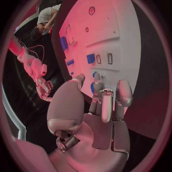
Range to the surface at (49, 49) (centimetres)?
About 42.8 centimetres.
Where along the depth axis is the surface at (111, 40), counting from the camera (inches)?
About 3.6 inches.
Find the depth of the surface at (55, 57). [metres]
About 0.503 metres.
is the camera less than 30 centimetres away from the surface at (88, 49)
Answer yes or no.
Yes.
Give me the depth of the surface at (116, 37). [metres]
About 0.076 metres.
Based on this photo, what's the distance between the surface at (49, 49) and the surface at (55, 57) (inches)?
About 4.7 inches.
